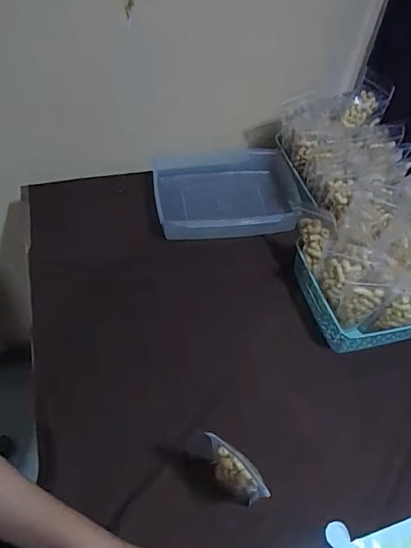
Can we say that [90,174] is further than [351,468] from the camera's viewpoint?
Yes

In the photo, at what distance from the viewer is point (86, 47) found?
0.56 metres

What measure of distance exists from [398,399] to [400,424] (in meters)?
0.04

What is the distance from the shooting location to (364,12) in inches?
40.34

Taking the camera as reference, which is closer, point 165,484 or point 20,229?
point 165,484

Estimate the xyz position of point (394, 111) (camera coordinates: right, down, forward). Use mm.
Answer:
(401, -342, 890)

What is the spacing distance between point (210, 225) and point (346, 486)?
50.8 cm

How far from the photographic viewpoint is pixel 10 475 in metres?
0.37

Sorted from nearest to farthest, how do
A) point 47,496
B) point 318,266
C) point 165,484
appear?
point 47,496, point 165,484, point 318,266

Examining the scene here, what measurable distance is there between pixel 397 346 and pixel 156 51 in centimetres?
60.5

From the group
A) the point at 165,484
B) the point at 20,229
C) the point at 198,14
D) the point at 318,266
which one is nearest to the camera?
the point at 198,14

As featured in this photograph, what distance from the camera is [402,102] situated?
0.89 meters

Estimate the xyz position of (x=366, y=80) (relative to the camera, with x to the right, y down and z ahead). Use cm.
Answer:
(32.7, -38.9, 85.8)

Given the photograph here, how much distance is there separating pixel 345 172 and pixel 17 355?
3.708 ft

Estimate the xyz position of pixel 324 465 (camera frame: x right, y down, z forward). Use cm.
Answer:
(17.3, 27.8, 58.5)

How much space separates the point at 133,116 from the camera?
0.76 meters

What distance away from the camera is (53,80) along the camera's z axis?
2.176ft

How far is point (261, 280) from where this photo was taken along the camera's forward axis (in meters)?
0.81

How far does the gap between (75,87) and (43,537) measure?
0.61 meters

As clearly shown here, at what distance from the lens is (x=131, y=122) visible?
30.58 inches

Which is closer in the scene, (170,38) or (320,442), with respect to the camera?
(170,38)

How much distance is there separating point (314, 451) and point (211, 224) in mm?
449

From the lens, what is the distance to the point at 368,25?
1.06 meters
